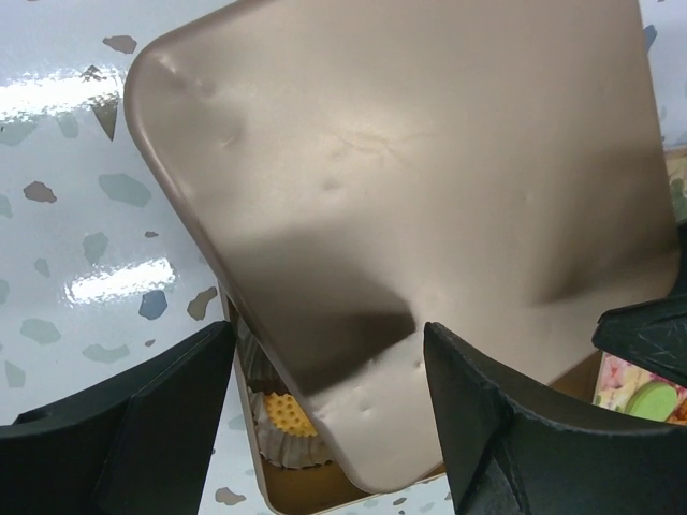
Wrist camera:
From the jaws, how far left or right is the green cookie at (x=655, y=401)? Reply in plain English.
In the left-right direction, the green cookie at (x=655, y=401) is displaced from the claw by 24.9 cm right.

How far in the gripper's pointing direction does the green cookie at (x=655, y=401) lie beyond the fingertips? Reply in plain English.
In the gripper's forward direction, the gap from the tips to the green cookie at (x=655, y=401) measures 5.2 cm.

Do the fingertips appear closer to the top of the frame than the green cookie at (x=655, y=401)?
Yes.

